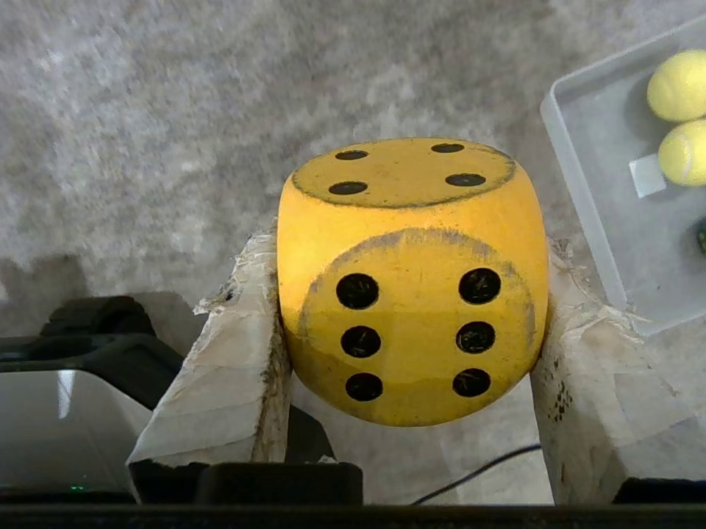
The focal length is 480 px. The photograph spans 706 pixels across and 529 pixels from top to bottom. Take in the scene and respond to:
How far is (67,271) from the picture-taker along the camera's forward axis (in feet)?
1.951

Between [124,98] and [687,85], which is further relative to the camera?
[124,98]

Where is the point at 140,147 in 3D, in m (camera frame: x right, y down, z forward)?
(-0.248, -0.137, 0.557)

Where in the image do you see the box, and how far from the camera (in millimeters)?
(679,272), 521 millimeters

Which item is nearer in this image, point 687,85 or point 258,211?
point 687,85

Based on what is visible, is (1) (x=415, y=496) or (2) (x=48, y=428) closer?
(2) (x=48, y=428)

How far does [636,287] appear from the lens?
53.0 cm

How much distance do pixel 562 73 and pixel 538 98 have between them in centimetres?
3.4

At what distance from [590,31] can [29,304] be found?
736 mm

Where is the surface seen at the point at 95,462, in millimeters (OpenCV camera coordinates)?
(-186, 144, 344)

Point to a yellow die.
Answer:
(412,283)

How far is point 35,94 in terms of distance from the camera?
21.94 inches

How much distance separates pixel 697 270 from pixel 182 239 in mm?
597

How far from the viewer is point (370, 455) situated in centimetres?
59.9

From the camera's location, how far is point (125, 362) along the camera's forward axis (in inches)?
14.02

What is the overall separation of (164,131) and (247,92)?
10.8 cm

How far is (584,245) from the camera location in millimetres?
527

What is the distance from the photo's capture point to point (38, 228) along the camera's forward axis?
58.8 centimetres

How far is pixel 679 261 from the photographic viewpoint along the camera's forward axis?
20.44 inches
